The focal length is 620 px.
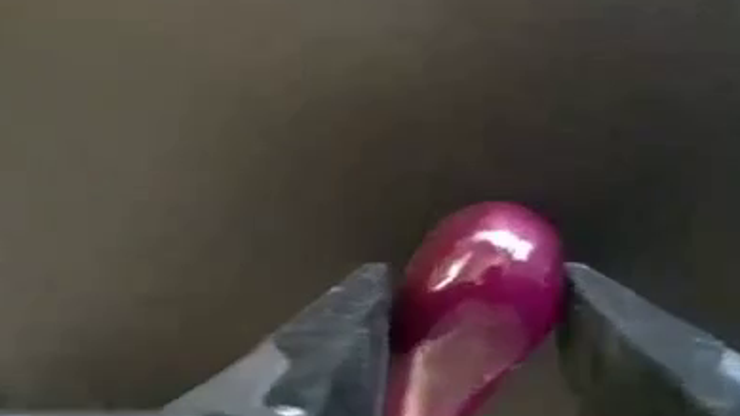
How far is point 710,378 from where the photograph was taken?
0.207 feet

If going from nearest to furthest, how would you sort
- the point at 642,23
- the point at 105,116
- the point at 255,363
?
the point at 255,363 → the point at 642,23 → the point at 105,116

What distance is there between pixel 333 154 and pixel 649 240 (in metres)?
0.07

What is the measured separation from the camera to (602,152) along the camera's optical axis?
0.12 metres

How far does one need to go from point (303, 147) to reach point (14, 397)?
106mm

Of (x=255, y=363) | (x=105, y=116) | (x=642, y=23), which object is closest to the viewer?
(x=255, y=363)

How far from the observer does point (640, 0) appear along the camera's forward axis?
10.7 centimetres

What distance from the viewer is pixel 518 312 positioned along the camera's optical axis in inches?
3.61

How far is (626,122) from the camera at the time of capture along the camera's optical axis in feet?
0.38

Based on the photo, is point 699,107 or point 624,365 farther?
point 699,107

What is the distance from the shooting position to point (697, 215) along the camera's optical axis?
119 millimetres

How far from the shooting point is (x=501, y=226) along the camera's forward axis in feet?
0.31

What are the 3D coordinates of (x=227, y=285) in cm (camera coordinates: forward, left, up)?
(14.2, 3.2, -1.8)

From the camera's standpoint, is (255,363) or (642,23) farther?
(642,23)

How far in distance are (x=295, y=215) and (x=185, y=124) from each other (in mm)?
30

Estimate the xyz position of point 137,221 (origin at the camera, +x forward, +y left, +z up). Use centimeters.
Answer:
(14.2, 5.2, -0.3)

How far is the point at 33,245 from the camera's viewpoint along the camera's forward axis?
14.9cm

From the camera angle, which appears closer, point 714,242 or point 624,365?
point 624,365

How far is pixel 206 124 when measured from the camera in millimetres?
131

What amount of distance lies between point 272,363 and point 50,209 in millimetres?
99

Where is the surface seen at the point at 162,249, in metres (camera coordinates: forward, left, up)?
(0.141, 0.046, -0.009)

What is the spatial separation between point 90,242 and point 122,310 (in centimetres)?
1.9

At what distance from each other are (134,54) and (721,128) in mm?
117
